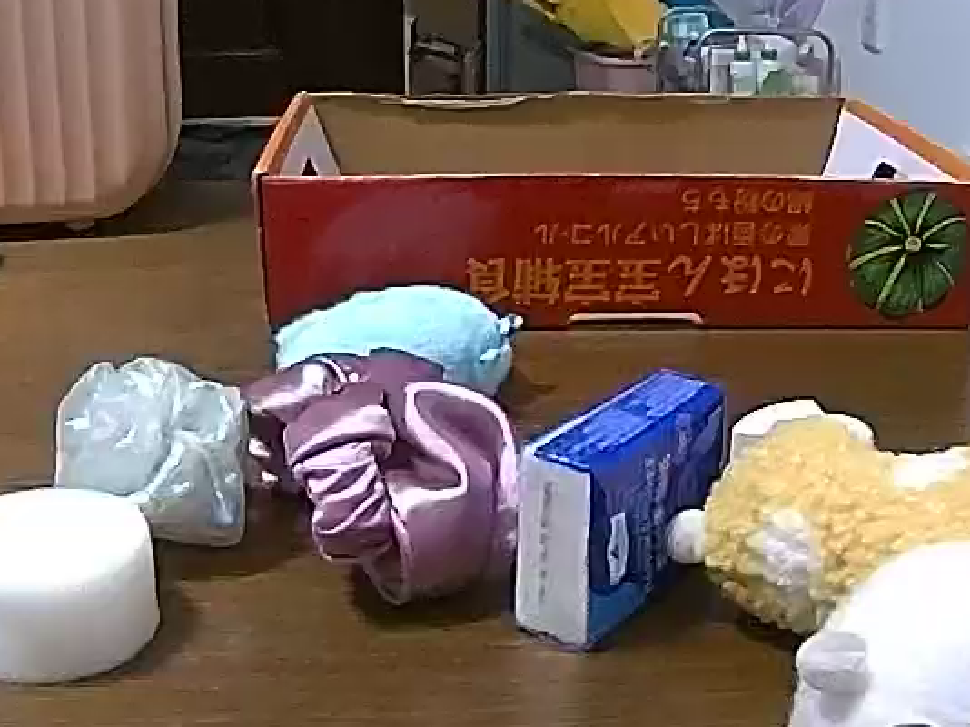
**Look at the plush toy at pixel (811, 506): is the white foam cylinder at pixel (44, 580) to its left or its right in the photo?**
left

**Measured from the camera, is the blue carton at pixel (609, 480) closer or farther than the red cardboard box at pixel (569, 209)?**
closer

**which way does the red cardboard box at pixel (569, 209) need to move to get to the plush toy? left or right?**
right

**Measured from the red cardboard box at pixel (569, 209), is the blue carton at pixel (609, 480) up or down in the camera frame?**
down

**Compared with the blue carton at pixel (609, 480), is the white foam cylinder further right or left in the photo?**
left

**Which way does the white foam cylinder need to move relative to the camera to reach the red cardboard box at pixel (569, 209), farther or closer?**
farther

